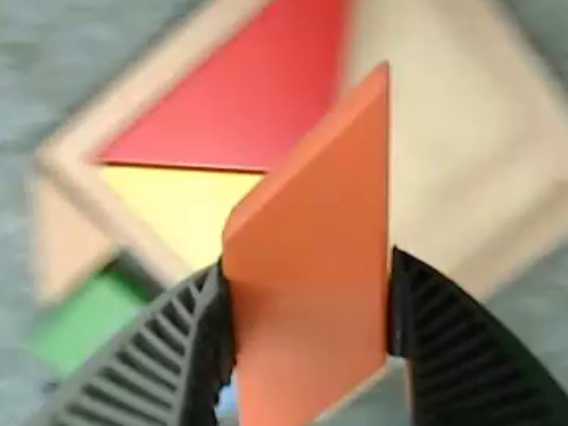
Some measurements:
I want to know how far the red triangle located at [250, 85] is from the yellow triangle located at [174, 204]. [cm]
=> 4.4
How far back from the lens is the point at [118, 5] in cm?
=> 20.3
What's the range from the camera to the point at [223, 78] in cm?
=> 20.1
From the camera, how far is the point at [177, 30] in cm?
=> 20.0
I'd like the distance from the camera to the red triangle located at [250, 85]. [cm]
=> 20.1
